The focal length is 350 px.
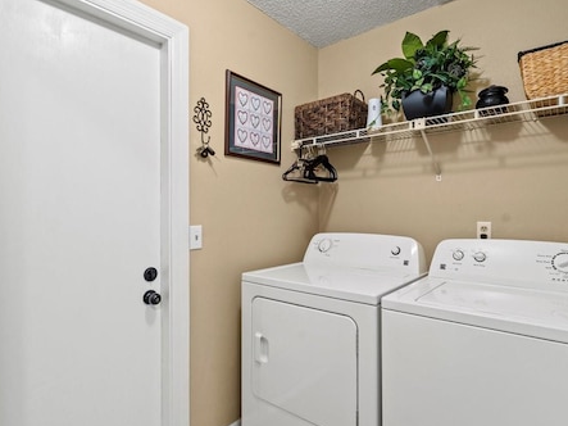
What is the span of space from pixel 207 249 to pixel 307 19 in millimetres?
1525

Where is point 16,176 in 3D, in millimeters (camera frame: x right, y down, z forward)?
(-925, -128, 1213)

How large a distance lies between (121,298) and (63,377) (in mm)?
334

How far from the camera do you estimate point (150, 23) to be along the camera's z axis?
1.47m

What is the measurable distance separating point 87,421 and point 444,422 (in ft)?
4.39

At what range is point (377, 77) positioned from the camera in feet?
7.26

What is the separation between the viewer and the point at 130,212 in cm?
152

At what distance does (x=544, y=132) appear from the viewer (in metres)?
1.65

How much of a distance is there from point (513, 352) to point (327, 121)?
60.0 inches

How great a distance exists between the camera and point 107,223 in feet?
4.73

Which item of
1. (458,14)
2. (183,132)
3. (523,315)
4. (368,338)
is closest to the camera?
(523,315)

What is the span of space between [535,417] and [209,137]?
1.63 m

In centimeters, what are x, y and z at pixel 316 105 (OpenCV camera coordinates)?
(20, -68, 218)

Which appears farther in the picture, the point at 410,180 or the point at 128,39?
the point at 410,180

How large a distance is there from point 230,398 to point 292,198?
1.21m

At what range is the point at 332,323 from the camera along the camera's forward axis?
1423 mm

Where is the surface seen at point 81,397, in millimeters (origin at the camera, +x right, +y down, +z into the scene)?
(-792, 716, 1394)

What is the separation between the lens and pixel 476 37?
1.83m

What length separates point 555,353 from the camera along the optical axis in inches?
38.8

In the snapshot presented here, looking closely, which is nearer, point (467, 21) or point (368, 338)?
point (368, 338)

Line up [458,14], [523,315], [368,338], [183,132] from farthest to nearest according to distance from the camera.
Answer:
[458,14] > [183,132] > [368,338] > [523,315]

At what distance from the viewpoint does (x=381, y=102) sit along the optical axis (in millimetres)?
2009

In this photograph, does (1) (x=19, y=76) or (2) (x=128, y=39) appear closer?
(1) (x=19, y=76)
